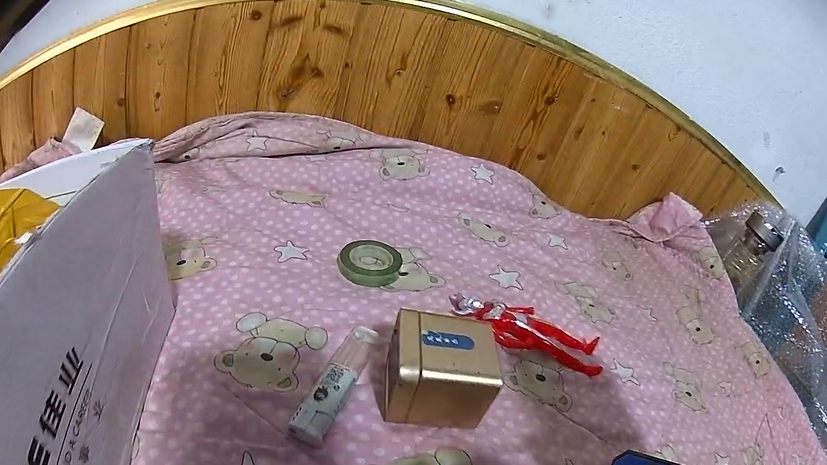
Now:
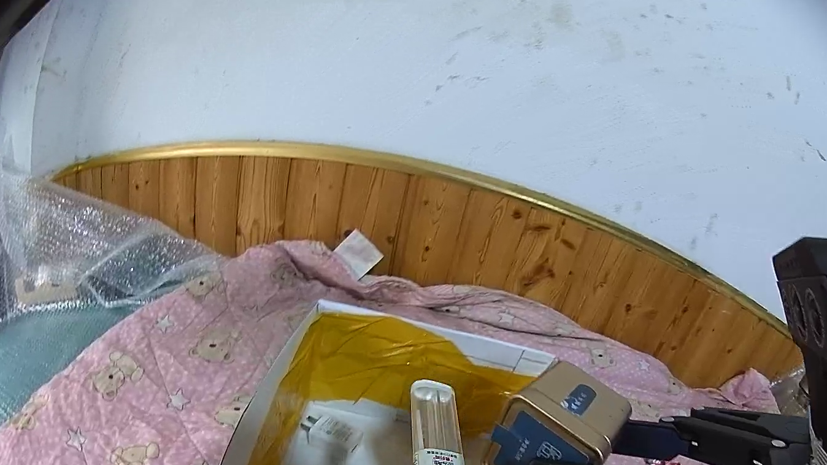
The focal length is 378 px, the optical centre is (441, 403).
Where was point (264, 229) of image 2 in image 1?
[20, 149]
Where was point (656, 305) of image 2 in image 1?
[499, 94]
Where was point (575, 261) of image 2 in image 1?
[350, 49]
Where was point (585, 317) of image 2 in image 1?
[383, 121]
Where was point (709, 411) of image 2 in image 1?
moved
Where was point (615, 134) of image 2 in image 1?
out of view
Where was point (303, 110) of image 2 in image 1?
out of view
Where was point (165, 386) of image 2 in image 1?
out of view
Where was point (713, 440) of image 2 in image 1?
moved
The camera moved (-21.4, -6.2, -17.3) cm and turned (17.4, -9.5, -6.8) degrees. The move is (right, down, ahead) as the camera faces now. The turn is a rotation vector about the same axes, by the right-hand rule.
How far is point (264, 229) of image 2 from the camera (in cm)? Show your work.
Match in image 1: (20, 149)
Lens distortion: too large to triangulate
Estimated depth ≈ 51.7 cm
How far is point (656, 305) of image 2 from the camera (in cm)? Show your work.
Match in image 1: (499, 94)
Lens distortion: too large to triangulate
Estimated depth ≈ 56.6 cm
